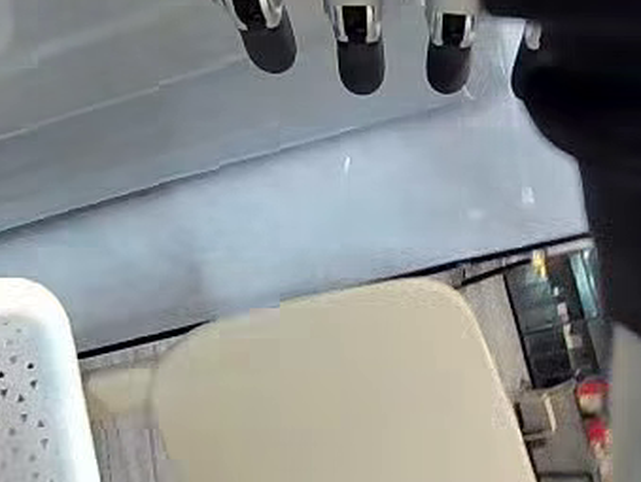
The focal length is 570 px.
[request] Given the surface at (329,210) and the surface at (613,276), return the one closer to the camera.
[reply] the surface at (613,276)
[request] Given the surface at (286,203) and the surface at (528,65), return the one closer to the camera.
[reply] the surface at (528,65)
[request] Given the surface at (311,254) and the surface at (628,462), return the one closer to the camera.
[reply] the surface at (628,462)
